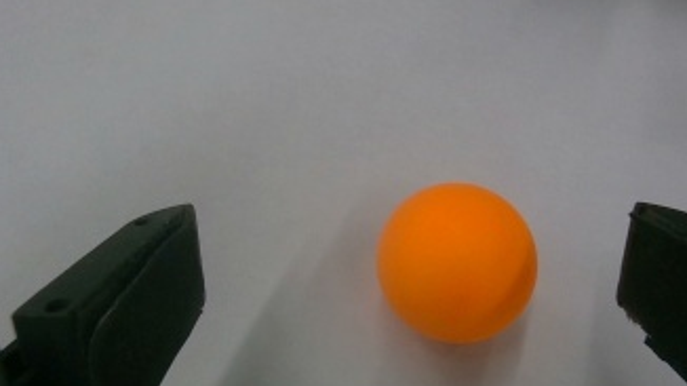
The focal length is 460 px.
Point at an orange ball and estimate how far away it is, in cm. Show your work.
Location: (456, 249)
Endpoints: (378, 263), (536, 263)
Size in pixels = 536 − 378 = 158 px
Real size ≈ 3.8 cm
Depth = focal length × real size / size in pixels = 460 × 3.8 / 158 = 11.1 cm
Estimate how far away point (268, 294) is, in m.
0.13
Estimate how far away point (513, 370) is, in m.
0.12
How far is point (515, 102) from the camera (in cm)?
18.8
